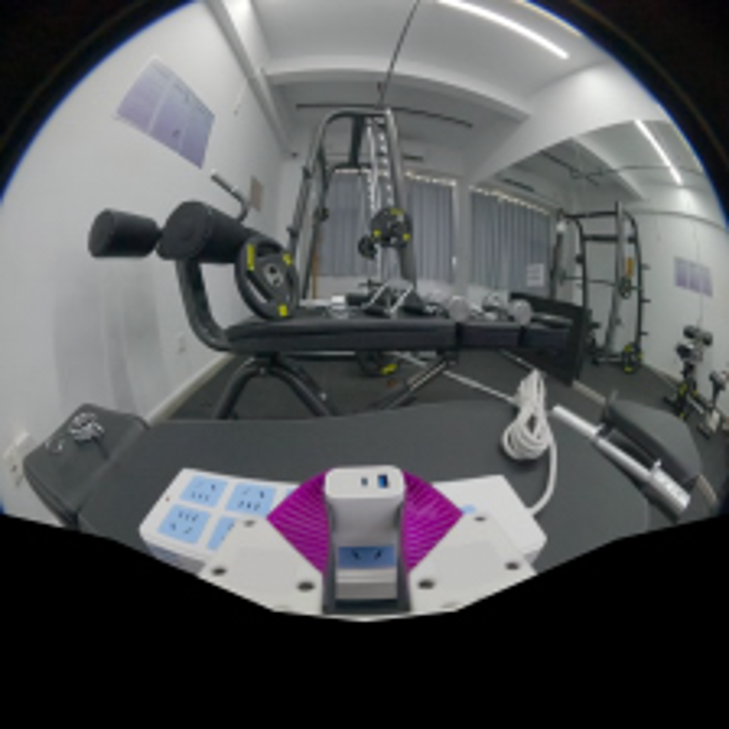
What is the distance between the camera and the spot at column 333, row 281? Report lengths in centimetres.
427.6

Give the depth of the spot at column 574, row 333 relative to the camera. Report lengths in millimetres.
1891

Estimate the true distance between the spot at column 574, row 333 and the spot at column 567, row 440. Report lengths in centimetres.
217.7

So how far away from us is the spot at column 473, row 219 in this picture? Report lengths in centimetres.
410.0

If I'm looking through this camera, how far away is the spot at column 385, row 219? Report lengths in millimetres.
1908

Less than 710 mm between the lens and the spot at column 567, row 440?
yes

